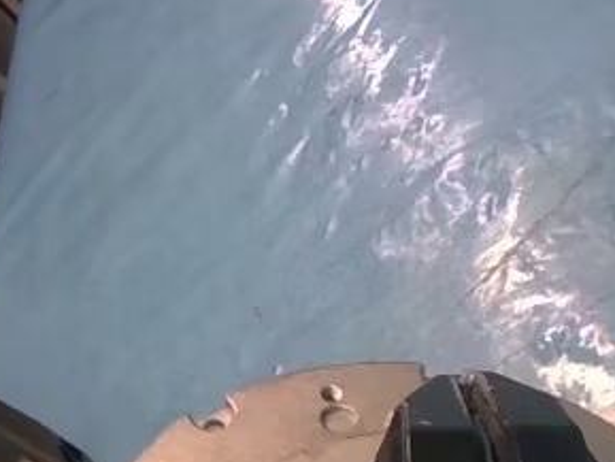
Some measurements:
Judging by eye, the point at x=230, y=165 is 351 millimetres from the camera.
Behind the point at x=541, y=429, at a greater camera distance, sits the point at x=486, y=84, by 203 millimetres.
The point at x=573, y=273 sits 207 millimetres from the camera.
Between the point at x=262, y=54 and the point at x=545, y=194, the nearer to the camera turns out to be the point at x=545, y=194.
